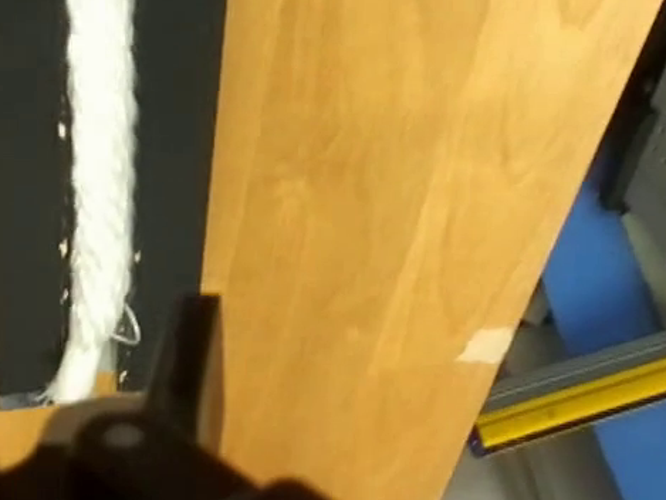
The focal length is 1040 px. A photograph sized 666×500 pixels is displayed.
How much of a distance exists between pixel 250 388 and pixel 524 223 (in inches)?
5.69

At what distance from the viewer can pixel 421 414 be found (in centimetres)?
52.9

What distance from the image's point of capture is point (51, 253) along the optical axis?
314mm

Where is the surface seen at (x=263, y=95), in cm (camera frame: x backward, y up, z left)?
(-37.0, 5.5, 2.5)

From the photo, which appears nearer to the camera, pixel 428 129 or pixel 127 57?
pixel 127 57

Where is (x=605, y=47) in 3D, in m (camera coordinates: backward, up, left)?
(-0.400, 0.078, -0.105)

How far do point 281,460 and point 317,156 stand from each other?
19.1 centimetres

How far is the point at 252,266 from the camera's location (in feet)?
1.40

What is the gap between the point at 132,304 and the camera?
0.34m

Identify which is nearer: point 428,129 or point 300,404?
point 428,129

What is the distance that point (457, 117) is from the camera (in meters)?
0.40

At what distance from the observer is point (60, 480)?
11.4 centimetres

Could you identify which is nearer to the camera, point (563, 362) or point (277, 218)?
point (277, 218)

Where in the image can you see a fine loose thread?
(129, 327)

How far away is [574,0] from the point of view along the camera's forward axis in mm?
381

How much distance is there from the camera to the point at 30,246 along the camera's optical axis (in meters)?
0.31

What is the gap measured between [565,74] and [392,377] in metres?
0.17

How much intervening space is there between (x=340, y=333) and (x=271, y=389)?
4.3cm
